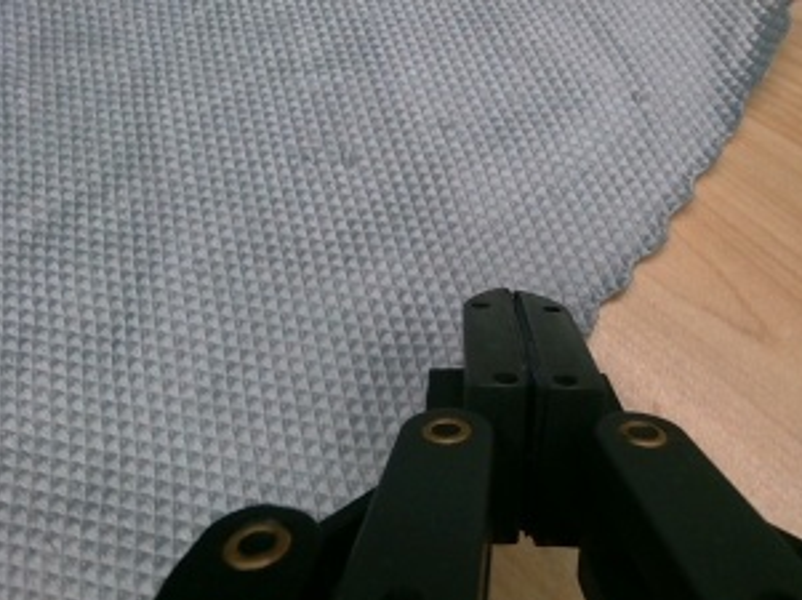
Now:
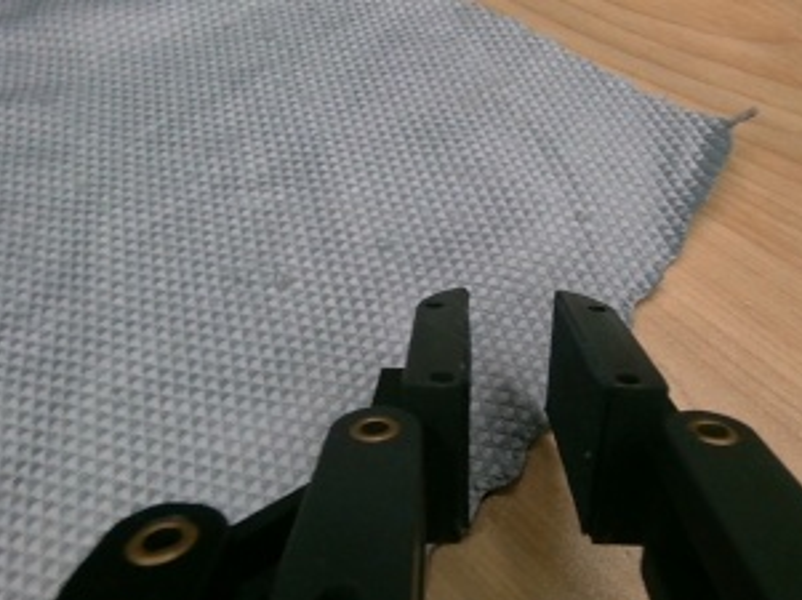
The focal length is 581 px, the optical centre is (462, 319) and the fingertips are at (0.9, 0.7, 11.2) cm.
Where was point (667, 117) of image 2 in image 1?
[720, 1]
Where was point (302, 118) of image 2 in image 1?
[352, 3]
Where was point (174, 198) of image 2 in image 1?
[232, 81]
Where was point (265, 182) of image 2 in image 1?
[321, 65]
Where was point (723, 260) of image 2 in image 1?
[781, 168]
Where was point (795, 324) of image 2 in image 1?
out of view
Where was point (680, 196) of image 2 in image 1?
[736, 76]
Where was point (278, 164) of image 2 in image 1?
[332, 47]
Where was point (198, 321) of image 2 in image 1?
[269, 197]
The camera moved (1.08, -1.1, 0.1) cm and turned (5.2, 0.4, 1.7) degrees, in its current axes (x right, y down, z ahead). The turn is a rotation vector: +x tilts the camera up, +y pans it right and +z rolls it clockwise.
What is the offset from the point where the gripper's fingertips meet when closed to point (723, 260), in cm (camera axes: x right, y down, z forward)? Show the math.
In image 1: (781, 168)
Lens distortion: small
Corrected for the turn = (781, 168) rotated by (-5.2, -0.4, -1.7) degrees = (766, 215)
Shift in y = 215 - 260 = -45 px
Pixels from centre = 215 - 319 = -104 px
Depth = (focal length * move down - pixels from centre * move ahead) / shift = (581 * (-1.1) - (-104) * 0.1) / (-45) = (-639.1 - (-10.4)) / (-45) = -628.7 / (-45) = 14.0 cm
Right of the camera = (x - centre x) * depth / focal length = (723 - 462) * 14.0 / 581 = 6.3 cm
Down from the camera = (y - centre y) * depth / focal length = (260 - 319) * 14.0 / 581 = -1.4 cm
From the fingertips = (right, down, depth) - fingertips = (6.3, -1.4, 14.0) - (0.9, 0.7, 11.2) = (5.4, -2.1, 2.8) cm
Between the fingers? no
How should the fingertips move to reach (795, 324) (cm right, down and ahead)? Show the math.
In image 1: out of view, so can't triangulate
Depth by eye ~ 13.0 cm
Right of the camera = (x - centre x) * depth / focal length = (795 - 462) * 13.0 / 581 = 7.5 cm
Down from the camera = (y - centre y) * depth / focal length = (324 - 319) * 13.0 / 581 = 0.1 cm
From the fingertips = (right, down, depth) - fingertips = (7.5, 0.1, 13.0) - (0.9, 0.7, 11.2) = (6.6, -0.6, 1.8) cm
Between the fingers? no
